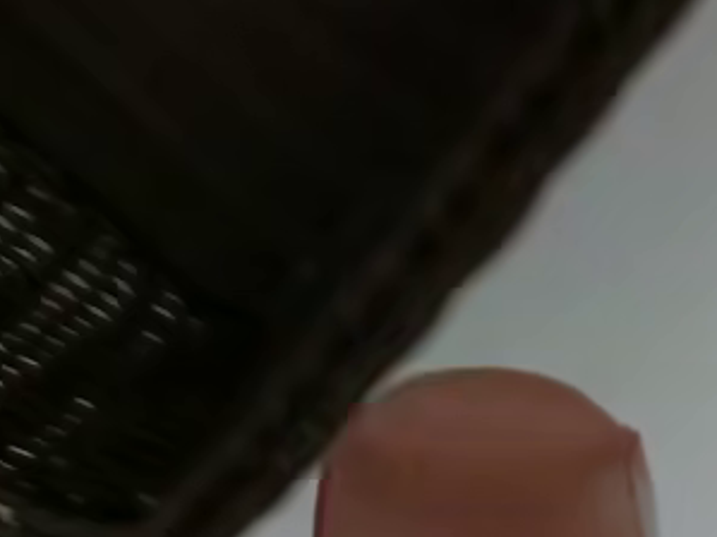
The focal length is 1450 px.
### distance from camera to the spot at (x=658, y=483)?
34.7 cm.

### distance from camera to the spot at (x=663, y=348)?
34.2 cm.

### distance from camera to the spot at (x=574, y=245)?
34.6 cm.

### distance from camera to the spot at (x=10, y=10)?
37.1 cm.

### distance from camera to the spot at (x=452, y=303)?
35.5 cm.

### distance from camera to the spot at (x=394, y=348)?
27.3 cm.

